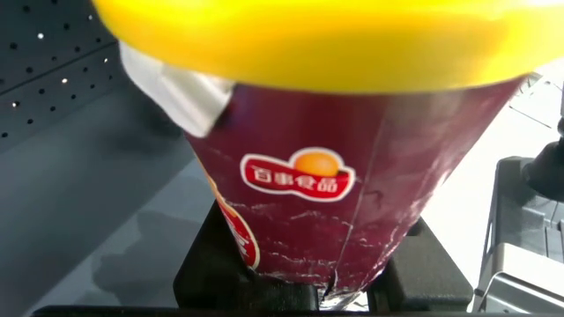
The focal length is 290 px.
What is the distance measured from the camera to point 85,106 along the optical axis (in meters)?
0.314

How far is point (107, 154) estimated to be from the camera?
284mm

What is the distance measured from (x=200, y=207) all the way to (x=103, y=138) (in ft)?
0.411

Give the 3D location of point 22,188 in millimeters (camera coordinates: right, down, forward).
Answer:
(-217, 24, 243)

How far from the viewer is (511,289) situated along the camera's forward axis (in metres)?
0.390

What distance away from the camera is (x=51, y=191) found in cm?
24.8

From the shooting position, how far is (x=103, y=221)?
0.796 feet

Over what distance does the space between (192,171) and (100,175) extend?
0.082 meters

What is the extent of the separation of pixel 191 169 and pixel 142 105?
107mm

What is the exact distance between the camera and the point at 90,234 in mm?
233

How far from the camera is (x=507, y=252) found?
16.26 inches

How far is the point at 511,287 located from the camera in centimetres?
39.0

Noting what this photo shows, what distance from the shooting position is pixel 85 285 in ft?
0.690

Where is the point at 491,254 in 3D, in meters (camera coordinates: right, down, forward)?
(0.302, 0.135, 0.416)

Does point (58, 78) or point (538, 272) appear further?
point (538, 272)

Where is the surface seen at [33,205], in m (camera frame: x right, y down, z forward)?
(-0.203, 0.037, 0.237)

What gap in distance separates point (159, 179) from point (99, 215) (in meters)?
0.059

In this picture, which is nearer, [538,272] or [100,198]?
[100,198]

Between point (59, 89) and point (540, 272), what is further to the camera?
point (540, 272)

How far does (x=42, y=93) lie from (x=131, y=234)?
156 mm

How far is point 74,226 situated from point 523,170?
2.163ft
